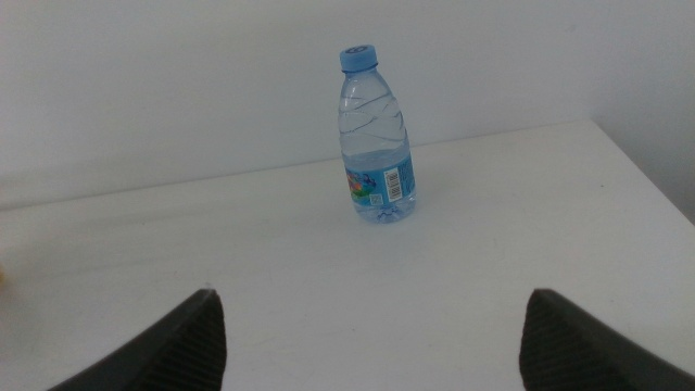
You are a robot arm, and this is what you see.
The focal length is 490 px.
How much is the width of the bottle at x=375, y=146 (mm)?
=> 62 mm.
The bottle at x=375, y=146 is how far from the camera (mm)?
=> 453 mm.
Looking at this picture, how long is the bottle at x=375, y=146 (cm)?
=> 16.8 cm.
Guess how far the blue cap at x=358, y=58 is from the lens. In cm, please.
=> 42.7 cm.
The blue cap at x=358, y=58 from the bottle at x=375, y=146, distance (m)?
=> 0.080 m.
